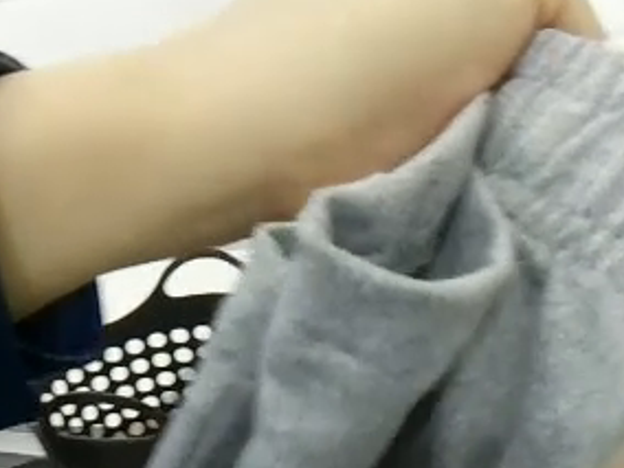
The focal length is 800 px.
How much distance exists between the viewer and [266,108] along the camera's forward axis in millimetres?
160

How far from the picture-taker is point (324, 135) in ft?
0.523

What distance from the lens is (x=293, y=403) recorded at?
0.392ft

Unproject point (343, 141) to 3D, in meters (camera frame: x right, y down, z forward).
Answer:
(0.007, -0.019, 0.160)

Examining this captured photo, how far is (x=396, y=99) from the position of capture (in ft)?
0.522

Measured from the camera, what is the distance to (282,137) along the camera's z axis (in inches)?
6.28

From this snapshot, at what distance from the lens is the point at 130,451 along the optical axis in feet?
1.725

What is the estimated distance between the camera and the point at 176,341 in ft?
2.445

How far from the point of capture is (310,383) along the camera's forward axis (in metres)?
0.119

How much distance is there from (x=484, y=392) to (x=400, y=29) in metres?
0.075

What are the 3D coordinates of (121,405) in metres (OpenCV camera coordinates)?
(-0.178, 0.159, 0.716)

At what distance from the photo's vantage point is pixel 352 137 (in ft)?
0.525

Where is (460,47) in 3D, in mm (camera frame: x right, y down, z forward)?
(31, -39, 159)
